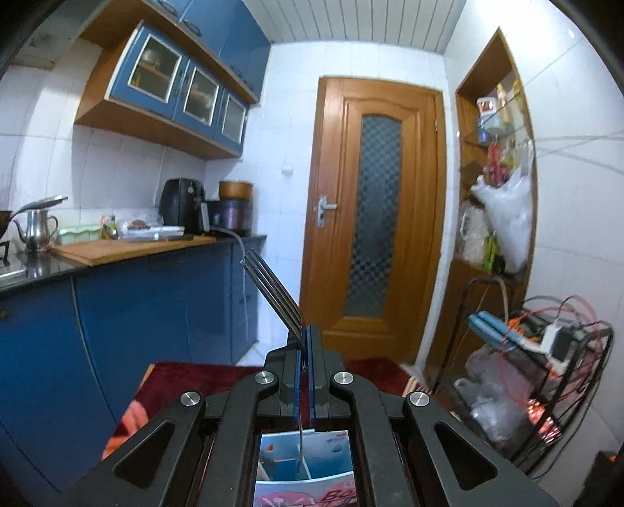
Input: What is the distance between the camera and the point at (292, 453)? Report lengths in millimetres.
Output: 206
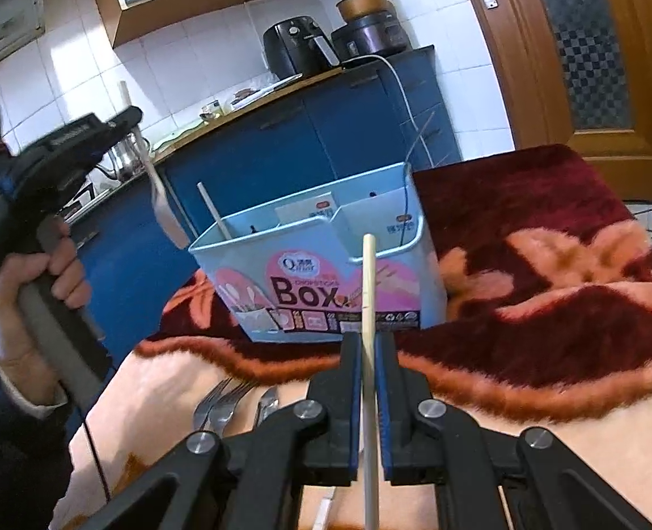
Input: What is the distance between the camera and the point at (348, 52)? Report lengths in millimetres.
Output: 1277
